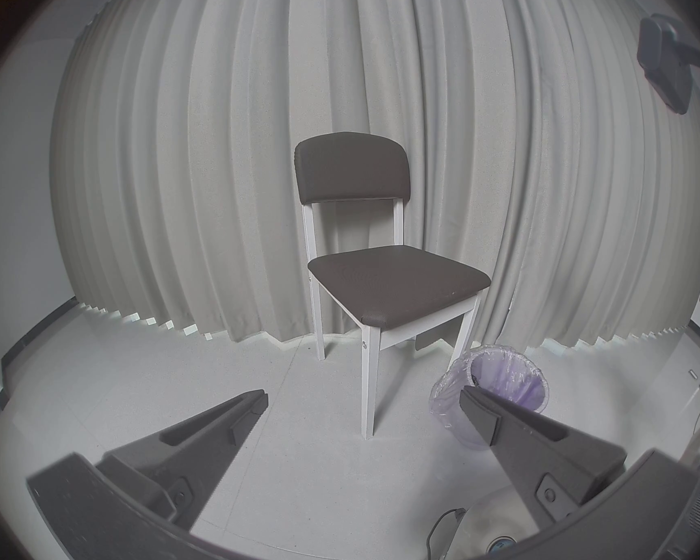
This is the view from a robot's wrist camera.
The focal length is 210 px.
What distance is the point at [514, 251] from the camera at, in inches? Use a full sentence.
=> Relative to the camera, the point at [514, 251] sits at a depth of 23.4 in.
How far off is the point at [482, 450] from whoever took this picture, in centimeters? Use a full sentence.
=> From the lens, the point at [482, 450] is about 42.9 cm away.
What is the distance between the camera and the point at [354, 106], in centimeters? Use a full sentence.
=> The distance from the camera to the point at [354, 106] is 58.2 cm.
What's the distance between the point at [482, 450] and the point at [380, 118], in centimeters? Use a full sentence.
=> The distance separating the point at [482, 450] and the point at [380, 118] is roughly 110.7 cm.
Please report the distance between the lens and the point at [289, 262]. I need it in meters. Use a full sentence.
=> The estimated depth of the point at [289, 262] from the camera is 0.773 m.
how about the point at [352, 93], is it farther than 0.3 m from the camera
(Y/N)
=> Y
